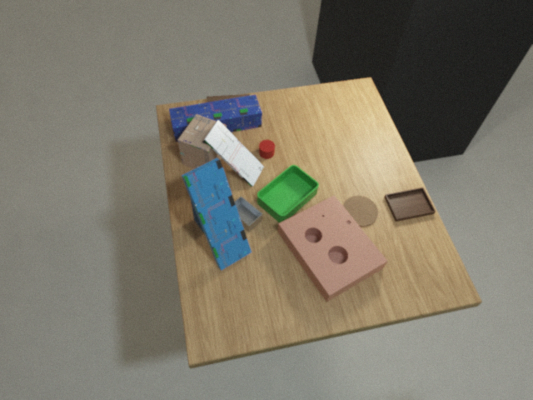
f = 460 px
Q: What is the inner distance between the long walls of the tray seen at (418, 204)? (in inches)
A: 2.7
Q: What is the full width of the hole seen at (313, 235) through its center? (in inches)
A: 1.6
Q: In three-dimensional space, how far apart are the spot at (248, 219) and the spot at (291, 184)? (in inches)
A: 5.8
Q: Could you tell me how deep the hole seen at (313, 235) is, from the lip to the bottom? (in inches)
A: 1.4
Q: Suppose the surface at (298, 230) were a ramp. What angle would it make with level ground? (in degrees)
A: 0
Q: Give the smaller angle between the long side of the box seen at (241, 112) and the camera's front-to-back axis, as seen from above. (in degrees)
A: 71
